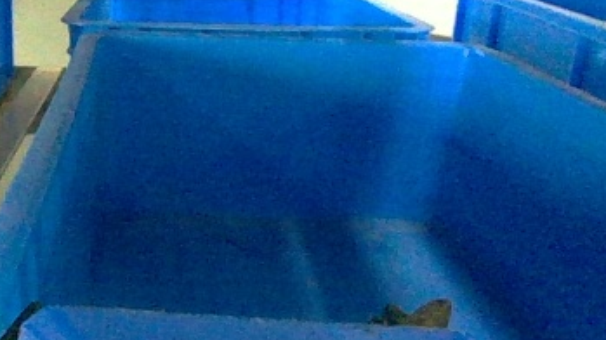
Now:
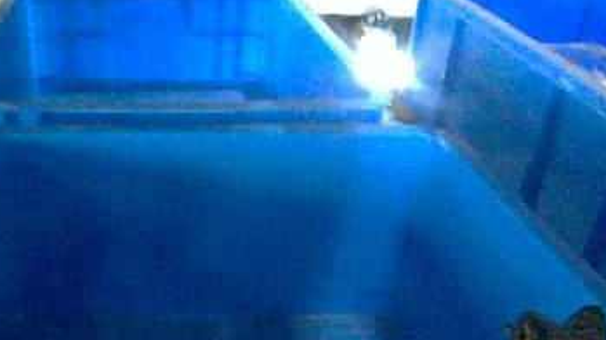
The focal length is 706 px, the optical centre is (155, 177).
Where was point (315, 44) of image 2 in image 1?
[363, 13]
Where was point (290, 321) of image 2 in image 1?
[346, 219]
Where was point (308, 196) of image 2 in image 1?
[362, 99]
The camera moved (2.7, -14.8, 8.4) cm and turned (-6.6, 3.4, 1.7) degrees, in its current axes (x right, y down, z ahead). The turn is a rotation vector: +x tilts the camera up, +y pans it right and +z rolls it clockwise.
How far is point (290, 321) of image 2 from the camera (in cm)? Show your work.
In image 1: (346, 219)
Lens distortion: small
With the camera's turn undone = (346, 219) rotated by (6.6, -3.4, -1.7) degrees = (302, 133)
Shift in y = 133 - 321 = -188 px
Pixels from centre = 133 - 177 = -44 px
Depth = (focal length * move down - pixels from centre * move ahead) / shift = (706 * (-14.8) - (-44) * 8.4) / (-188) = (-10448.8 - (-369.6)) / (-188) = -10079.2 / (-188) = 53.6 cm
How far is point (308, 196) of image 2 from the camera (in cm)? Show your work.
In image 1: (362, 99)
Lens distortion: small
With the camera's turn undone = (362, 99) rotated by (6.6, -3.4, -1.7) degrees = (317, 12)
Shift in y = 12 - 196 = -184 px
Pixels from centre = 12 - 177 = -165 px
Depth = (focal length * move down - pixels from centre * move ahead) / shift = (706 * (-14.8) - (-165) * 8.4) / (-184) = (-10448.8 - (-1386)) / (-184) = -9062.8 / (-184) = 49.3 cm
